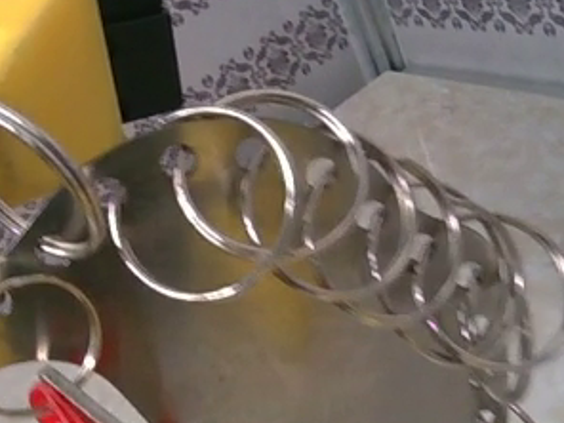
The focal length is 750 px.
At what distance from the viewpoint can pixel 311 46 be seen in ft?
2.99

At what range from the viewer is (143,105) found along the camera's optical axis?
0.573 ft

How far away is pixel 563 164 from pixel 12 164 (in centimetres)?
60.2

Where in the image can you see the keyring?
[370,246]

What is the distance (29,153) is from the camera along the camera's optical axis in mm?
95

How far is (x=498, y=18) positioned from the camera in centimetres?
78.1

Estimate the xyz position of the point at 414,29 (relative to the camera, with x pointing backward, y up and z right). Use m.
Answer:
(-0.895, 0.209, 0.151)

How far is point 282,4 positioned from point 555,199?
0.41 m

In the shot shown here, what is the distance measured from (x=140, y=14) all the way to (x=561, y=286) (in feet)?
1.41

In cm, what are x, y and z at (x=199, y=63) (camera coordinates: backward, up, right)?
(-83.8, 16.3, -9.3)

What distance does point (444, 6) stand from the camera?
2.738 ft

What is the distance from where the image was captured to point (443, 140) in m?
0.74

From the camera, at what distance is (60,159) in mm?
94

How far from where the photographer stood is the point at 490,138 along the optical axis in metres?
0.71

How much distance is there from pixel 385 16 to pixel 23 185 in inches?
34.17
